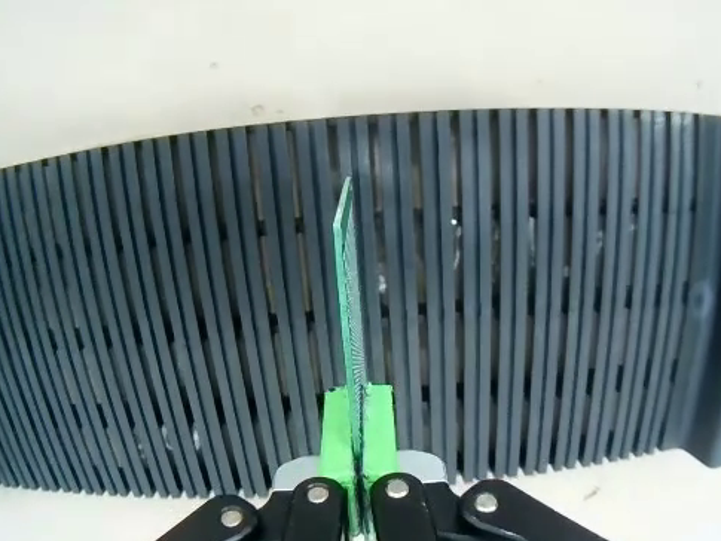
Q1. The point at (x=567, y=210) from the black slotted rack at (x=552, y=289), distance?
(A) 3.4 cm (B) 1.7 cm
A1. A

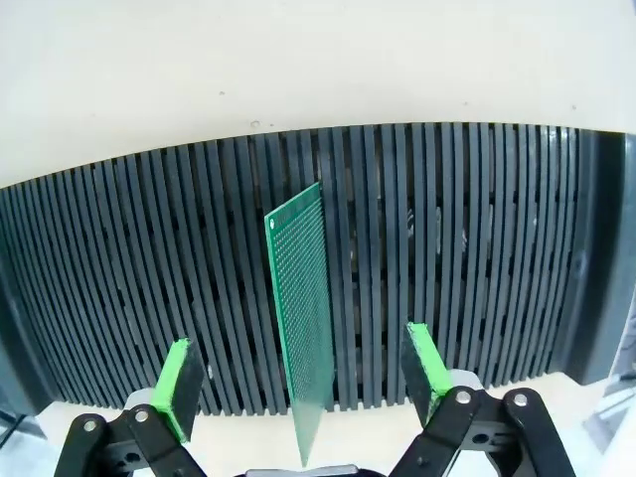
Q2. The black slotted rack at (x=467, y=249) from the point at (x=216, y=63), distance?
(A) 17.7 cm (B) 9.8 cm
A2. A

